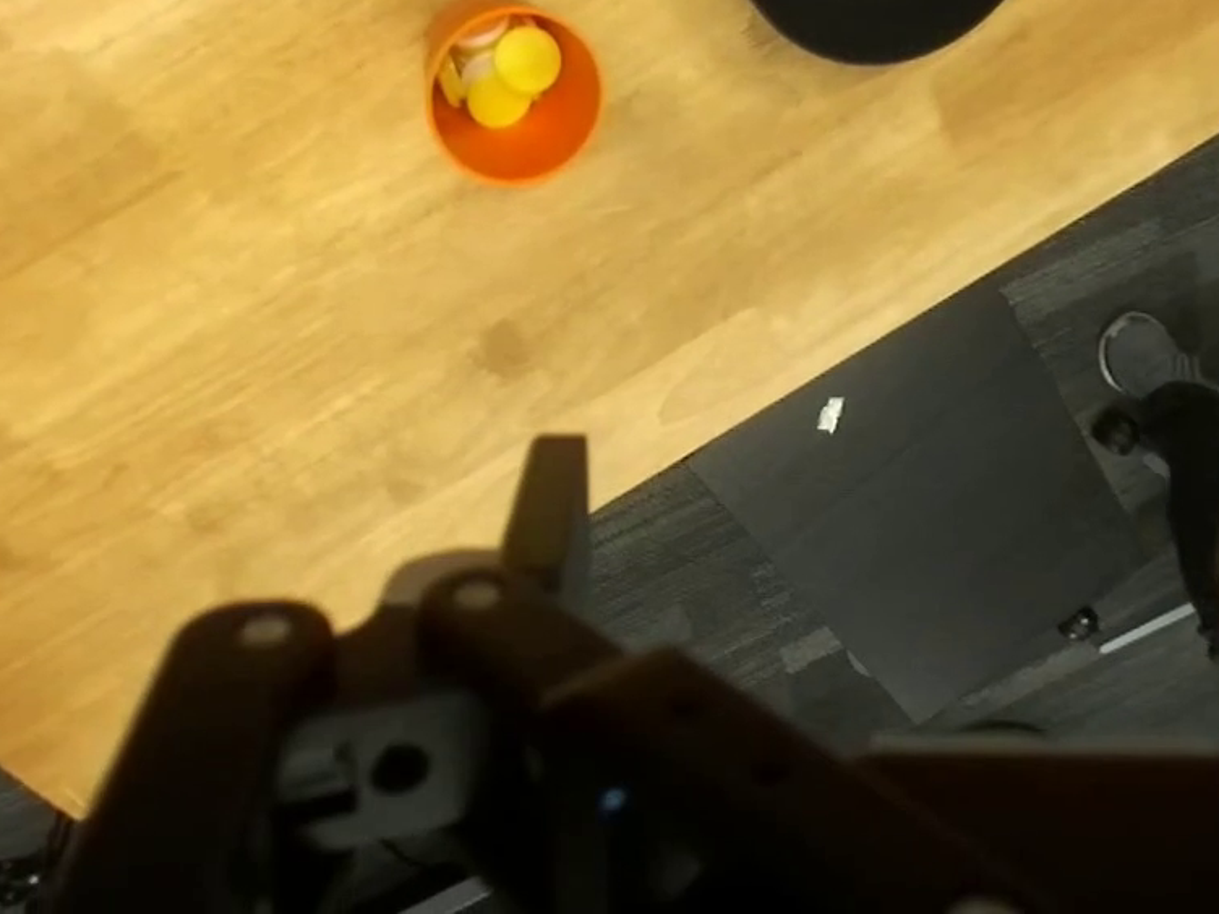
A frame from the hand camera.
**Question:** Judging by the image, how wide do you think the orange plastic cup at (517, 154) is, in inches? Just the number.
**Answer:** 3.2

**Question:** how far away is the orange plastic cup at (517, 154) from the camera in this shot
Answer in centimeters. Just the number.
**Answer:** 54.6

